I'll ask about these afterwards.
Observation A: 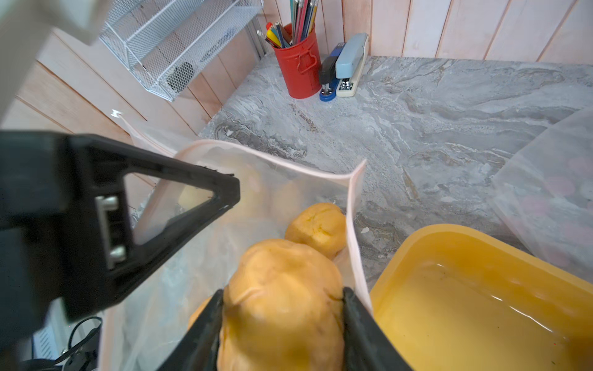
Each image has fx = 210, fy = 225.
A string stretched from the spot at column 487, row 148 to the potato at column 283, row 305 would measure 15.2 inches.
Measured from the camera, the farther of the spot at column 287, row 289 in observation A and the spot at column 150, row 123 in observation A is the spot at column 150, row 123 in observation A.
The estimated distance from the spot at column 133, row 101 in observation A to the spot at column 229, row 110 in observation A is 8.8 inches.
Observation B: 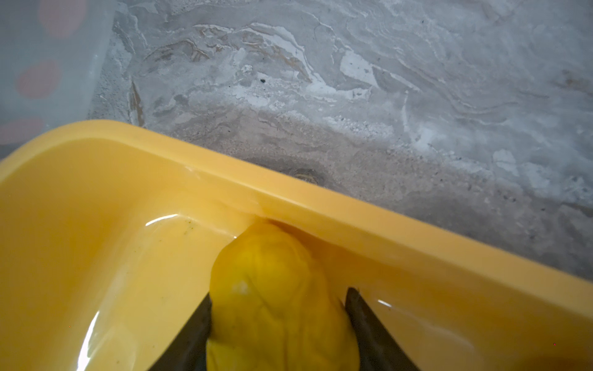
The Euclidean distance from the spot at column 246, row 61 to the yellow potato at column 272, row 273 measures 6.4 inches.
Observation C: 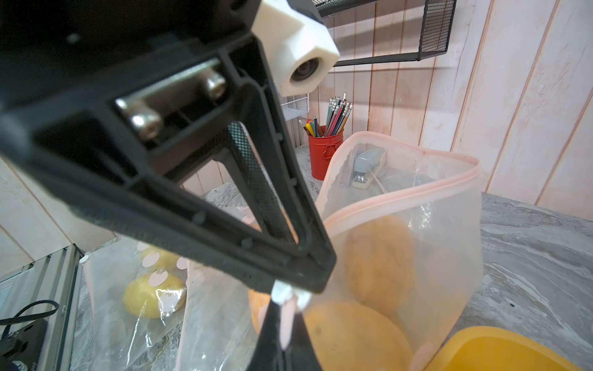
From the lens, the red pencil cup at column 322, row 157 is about 21.3 inches away.
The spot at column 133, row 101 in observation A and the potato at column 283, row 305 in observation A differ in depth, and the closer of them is the potato at column 283, row 305 in observation A.
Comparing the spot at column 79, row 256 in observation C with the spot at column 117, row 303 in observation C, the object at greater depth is the spot at column 79, row 256 in observation C.
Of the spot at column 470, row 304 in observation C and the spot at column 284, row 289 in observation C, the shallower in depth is the spot at column 284, row 289 in observation C.
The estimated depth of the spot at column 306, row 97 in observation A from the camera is 19.7 inches.
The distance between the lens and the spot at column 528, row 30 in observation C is 13.1 inches.
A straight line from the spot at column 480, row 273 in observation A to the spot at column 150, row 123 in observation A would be 26.7 inches long.
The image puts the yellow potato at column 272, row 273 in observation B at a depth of 2.7 inches.
